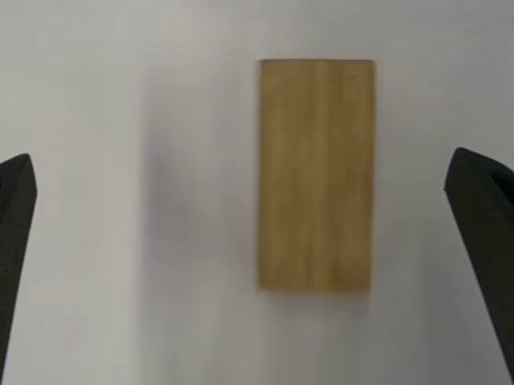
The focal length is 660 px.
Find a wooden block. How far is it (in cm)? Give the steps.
Pixel: (314, 91)
Edges: (314, 291), (317, 60)
Apparent span = √((317 − 314)² + (291 − 60)²) = 231 px
Actual span ≈ 5.6 cm
Depth = focal length × actual span ÷ apparent span = 660 × 5.6 ÷ 231 = 16.0 cm
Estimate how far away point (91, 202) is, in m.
0.19
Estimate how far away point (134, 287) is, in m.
0.20
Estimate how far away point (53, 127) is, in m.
0.19
